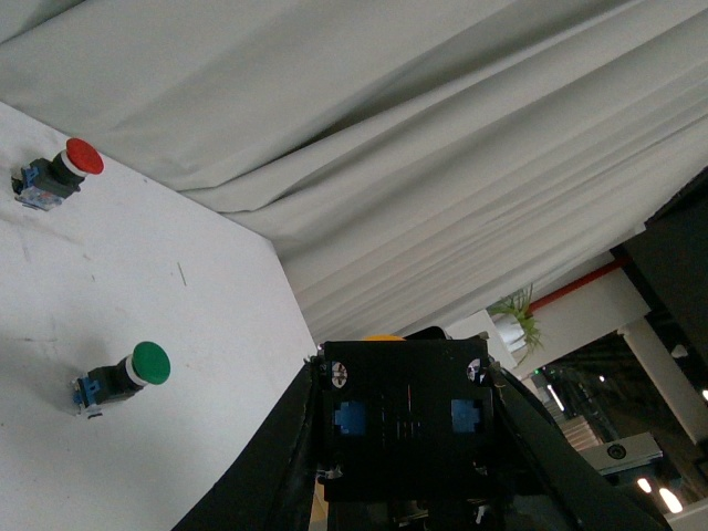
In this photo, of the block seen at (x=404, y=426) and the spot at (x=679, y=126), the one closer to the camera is the block seen at (x=404, y=426).
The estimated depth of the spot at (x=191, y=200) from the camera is 75.9 centimeters.
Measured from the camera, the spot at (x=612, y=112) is 89.2 centimeters away.
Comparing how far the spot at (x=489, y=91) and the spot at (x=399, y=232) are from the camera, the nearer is the spot at (x=489, y=91).
